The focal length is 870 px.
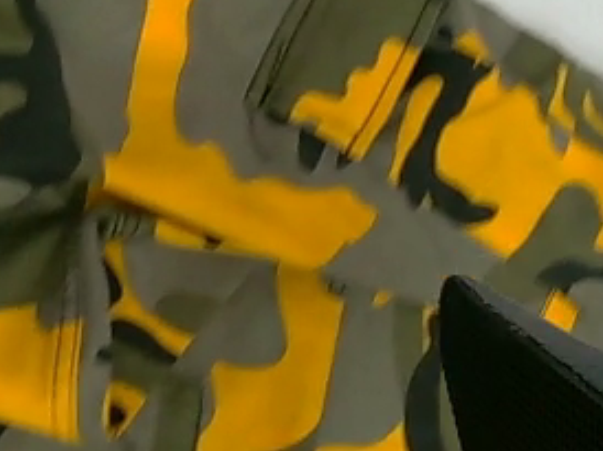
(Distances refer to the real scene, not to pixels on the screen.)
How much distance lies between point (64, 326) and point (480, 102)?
22.8cm

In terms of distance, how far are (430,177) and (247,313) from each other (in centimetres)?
11.2

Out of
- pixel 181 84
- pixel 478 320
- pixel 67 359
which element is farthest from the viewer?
pixel 181 84

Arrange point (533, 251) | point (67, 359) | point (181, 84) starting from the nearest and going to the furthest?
point (67, 359), point (181, 84), point (533, 251)

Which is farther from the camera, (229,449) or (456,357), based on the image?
(229,449)

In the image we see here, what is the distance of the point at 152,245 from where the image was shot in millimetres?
383

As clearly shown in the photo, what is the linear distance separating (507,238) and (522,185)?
2.7cm

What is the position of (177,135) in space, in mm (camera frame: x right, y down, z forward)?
(-55, -40, 377)

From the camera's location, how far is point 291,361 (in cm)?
40.6

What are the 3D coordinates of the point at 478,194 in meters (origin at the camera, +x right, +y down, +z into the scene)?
(0.085, -0.015, 0.434)

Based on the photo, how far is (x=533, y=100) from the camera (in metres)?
0.446

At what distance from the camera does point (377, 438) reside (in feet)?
1.382

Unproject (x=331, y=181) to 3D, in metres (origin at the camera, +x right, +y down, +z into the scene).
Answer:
(0.013, -0.021, 0.411)

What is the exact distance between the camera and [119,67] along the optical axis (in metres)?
0.373

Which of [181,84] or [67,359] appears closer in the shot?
[67,359]

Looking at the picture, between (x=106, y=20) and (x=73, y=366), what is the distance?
0.503 ft

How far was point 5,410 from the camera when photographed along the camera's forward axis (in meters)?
0.336

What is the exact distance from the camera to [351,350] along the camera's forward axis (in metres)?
0.416

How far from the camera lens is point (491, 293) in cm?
13.9

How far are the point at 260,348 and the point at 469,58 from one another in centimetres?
17.6

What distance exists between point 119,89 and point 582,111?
0.783ft

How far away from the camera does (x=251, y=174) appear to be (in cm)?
39.2
